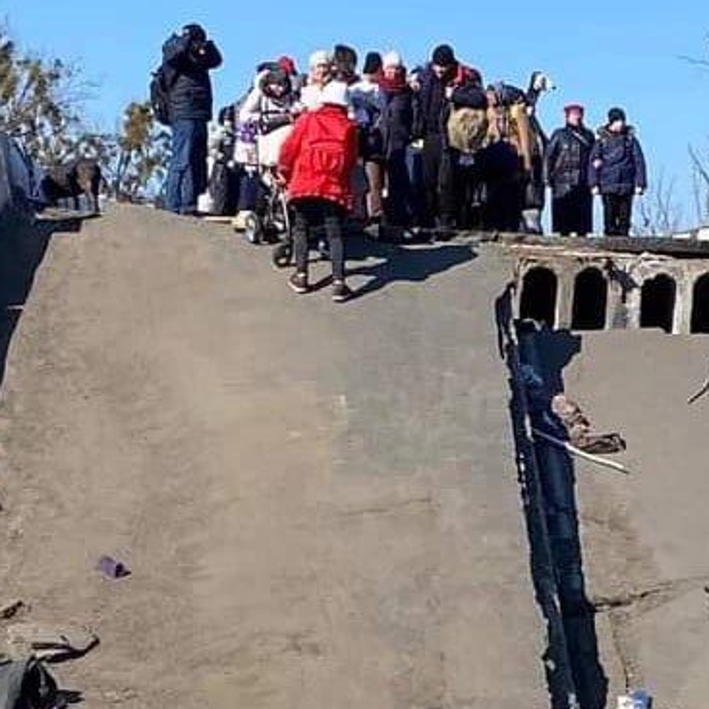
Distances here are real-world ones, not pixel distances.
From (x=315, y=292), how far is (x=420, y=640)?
4284 mm

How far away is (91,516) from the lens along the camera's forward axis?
12.7 m

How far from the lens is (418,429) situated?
44.1 ft

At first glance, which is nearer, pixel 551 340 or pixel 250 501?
pixel 250 501

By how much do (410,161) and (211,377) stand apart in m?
4.90

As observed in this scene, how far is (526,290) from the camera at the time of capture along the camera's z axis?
17702mm

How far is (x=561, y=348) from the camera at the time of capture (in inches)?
609

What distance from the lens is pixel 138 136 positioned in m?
55.3

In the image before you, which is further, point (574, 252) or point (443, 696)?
point (574, 252)

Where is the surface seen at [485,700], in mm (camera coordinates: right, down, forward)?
(785, 2067, 11155)

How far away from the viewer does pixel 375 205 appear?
16810mm

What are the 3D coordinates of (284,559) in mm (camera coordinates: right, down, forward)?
(-454, 1337, 12246)

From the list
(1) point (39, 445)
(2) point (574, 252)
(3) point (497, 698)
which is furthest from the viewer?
(2) point (574, 252)

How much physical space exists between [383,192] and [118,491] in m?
5.13

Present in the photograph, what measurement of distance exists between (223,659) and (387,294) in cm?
449

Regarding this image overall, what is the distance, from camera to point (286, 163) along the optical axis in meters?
14.9

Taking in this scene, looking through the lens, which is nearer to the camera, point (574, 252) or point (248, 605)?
point (248, 605)

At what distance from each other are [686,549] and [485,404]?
1.79 meters

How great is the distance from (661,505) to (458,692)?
10.4 ft

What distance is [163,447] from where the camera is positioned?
13.4 m

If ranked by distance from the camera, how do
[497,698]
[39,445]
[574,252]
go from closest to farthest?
[497,698] → [39,445] → [574,252]

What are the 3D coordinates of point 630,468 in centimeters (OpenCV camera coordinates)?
(209, 86, 1417)

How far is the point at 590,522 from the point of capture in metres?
13.6
